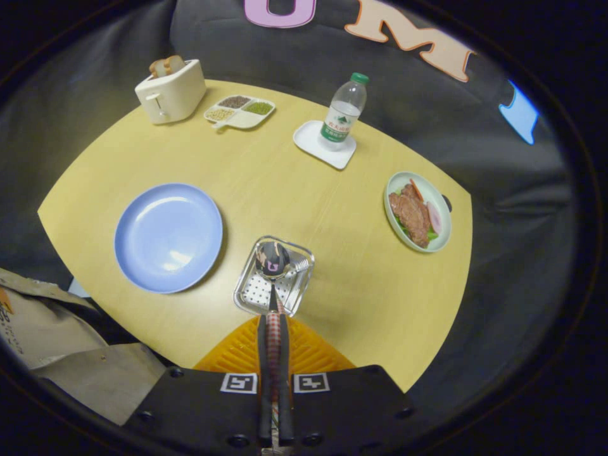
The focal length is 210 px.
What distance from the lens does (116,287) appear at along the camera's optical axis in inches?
10.13

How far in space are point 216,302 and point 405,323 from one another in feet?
1.19

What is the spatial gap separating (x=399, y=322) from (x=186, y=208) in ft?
1.56

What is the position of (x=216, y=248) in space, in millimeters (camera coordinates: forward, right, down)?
(301, -135, 36)

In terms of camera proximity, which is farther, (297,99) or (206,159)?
(297,99)

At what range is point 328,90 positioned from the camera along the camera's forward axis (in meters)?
0.51

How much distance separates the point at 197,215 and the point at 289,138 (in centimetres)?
28.6

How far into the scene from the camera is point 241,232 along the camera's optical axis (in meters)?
0.35

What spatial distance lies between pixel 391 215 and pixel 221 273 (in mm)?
333

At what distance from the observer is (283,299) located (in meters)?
0.31

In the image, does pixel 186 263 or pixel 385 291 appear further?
pixel 385 291

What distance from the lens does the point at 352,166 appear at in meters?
0.44

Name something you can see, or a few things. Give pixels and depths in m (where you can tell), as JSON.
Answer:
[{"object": "table", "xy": [309, 203], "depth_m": 0.389}, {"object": "blue plate", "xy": [168, 237], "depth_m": 0.308}, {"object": "wire cutlery holder", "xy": [274, 278]}]

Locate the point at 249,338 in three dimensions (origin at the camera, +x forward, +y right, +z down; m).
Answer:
(0.102, -0.030, 0.074)

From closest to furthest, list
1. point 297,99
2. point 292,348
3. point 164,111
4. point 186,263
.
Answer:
1. point 292,348
2. point 186,263
3. point 164,111
4. point 297,99

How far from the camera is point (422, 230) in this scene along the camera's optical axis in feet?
1.24

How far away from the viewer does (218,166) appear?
38.3 centimetres

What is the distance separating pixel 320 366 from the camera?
7.8 cm
